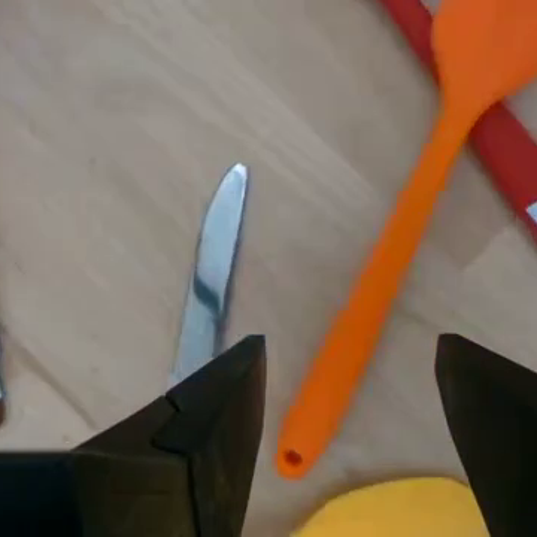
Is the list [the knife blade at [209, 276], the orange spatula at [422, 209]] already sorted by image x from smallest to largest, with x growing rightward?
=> Yes.
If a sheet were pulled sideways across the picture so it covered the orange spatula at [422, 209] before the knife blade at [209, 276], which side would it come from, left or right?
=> Right.
